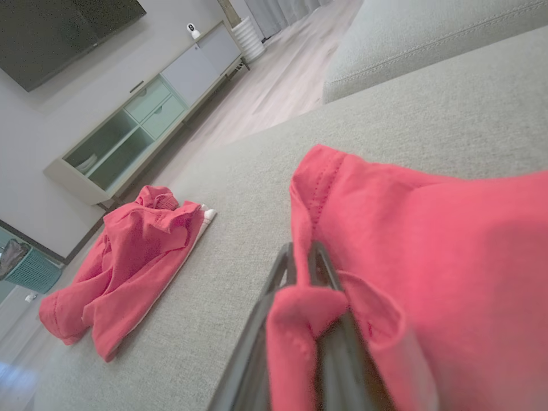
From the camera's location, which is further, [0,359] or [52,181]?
[52,181]

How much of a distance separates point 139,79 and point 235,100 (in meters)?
0.840

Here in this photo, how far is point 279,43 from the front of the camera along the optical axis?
10.292ft

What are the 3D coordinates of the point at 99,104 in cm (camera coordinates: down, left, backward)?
(-75.9, 132.0, -229.4)

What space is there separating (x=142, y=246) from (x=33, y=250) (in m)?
2.081

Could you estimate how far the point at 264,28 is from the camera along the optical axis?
3761mm

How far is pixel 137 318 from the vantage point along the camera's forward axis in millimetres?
274

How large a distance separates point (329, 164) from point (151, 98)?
2.398m

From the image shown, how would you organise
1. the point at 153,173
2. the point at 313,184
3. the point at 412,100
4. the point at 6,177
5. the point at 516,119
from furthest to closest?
the point at 153,173, the point at 6,177, the point at 412,100, the point at 516,119, the point at 313,184

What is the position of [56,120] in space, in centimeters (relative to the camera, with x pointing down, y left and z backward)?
(-57.8, 148.8, -207.3)

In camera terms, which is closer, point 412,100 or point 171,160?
point 412,100

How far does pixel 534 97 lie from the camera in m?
0.164

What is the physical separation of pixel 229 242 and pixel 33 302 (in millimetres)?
2244

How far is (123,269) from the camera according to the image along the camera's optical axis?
28.7 centimetres

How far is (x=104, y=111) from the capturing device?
2.318 m

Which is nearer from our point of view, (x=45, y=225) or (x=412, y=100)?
(x=412, y=100)

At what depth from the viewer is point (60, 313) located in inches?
11.47

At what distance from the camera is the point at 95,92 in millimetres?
2282

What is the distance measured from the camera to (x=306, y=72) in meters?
1.850

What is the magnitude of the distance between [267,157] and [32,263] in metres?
2.133

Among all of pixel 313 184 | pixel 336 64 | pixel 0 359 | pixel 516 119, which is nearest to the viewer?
pixel 313 184

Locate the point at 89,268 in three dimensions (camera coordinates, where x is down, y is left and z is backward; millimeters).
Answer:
(71, 207, -328)

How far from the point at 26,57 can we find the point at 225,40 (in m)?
1.558
